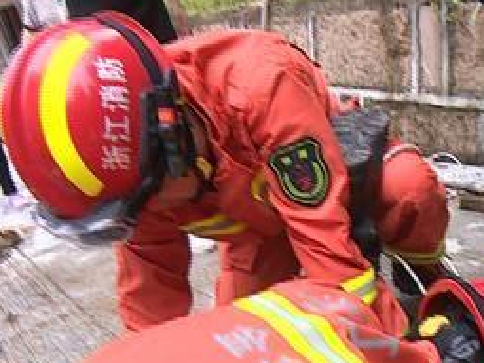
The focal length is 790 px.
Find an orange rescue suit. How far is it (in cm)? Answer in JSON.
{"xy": [274, 187], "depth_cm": 128.3}
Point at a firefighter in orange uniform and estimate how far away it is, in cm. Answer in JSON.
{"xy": [204, 164], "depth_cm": 129.6}
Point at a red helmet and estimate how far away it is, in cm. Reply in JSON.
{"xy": [93, 116], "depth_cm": 108.4}
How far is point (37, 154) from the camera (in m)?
1.112
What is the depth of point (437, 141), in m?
2.796
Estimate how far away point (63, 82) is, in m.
1.088
